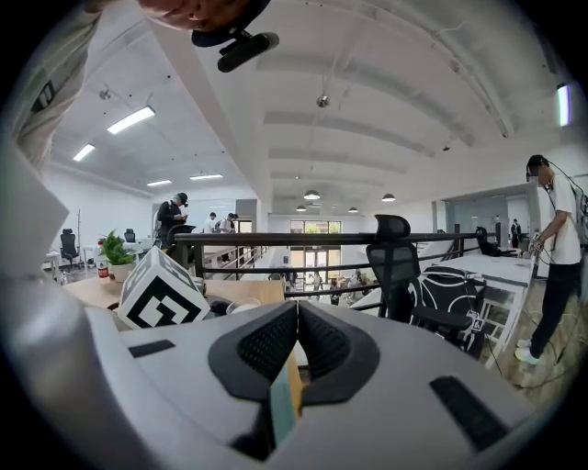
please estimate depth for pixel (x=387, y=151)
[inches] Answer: roughly 148.0 inches
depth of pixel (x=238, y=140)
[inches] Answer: roughly 61.0 inches
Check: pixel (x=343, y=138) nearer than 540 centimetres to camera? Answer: yep
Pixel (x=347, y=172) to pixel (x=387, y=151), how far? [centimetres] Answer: roughly 181.3 centimetres
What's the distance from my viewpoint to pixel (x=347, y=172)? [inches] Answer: roughly 210.1 inches
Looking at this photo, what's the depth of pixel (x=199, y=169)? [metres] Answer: roughly 4.779 metres
